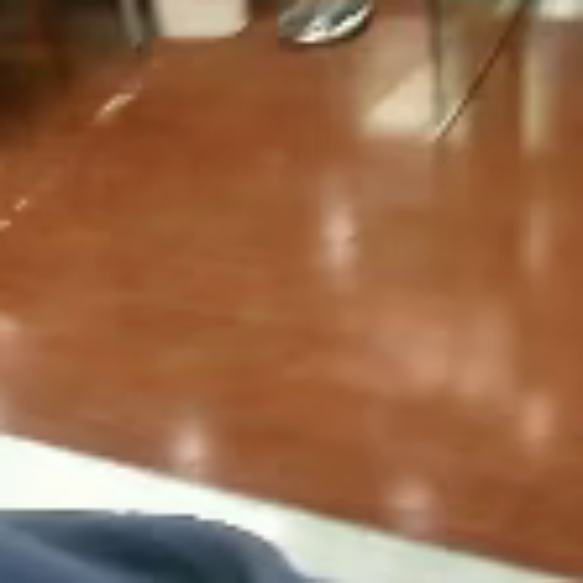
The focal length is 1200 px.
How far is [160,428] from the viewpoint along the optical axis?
1.007 m

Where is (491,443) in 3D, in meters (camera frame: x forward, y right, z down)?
(0.944, 0.157, 0.120)

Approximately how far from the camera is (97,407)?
40.86 inches

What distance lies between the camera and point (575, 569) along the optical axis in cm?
83.9

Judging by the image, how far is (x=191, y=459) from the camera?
0.975 meters

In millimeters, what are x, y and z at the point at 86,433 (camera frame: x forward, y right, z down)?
(1016, -174, 121)

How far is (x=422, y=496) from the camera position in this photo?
2.989ft

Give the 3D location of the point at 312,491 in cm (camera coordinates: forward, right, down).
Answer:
(93.0, 1.6, 15.6)

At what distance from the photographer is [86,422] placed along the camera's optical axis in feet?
3.360

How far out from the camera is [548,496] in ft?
2.937

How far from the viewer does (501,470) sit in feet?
3.021

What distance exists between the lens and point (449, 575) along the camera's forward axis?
83.3cm
